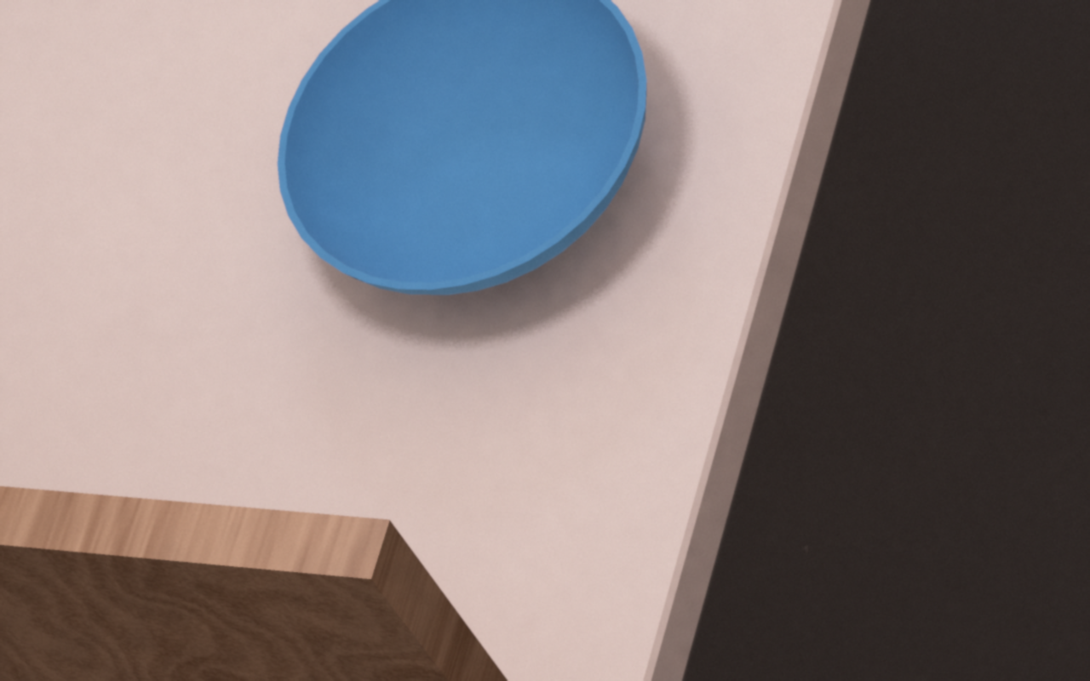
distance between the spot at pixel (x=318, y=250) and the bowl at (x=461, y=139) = 0.08 m
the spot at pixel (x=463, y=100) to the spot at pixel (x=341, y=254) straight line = 0.09 m
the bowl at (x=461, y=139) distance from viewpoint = 1.73 m
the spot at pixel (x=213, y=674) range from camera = 1.47 m
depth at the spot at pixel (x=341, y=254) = 1.70 m
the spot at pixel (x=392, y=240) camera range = 1.72 m
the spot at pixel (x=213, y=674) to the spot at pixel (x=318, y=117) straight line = 0.33 m
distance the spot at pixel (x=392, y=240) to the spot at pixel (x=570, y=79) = 0.09 m
